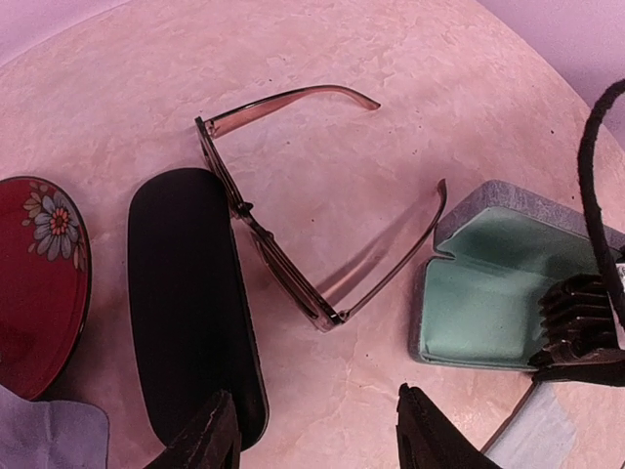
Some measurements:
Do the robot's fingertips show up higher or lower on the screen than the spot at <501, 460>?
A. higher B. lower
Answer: A.
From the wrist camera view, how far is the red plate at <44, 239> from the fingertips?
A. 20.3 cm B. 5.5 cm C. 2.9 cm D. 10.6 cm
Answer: A.
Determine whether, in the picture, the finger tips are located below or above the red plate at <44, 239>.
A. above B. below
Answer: B.
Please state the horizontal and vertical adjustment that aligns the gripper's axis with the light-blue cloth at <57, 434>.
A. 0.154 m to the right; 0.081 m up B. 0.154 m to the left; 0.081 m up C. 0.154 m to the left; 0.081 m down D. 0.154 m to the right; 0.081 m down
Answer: C.
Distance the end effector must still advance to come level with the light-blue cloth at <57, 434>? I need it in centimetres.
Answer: 1.3 cm.
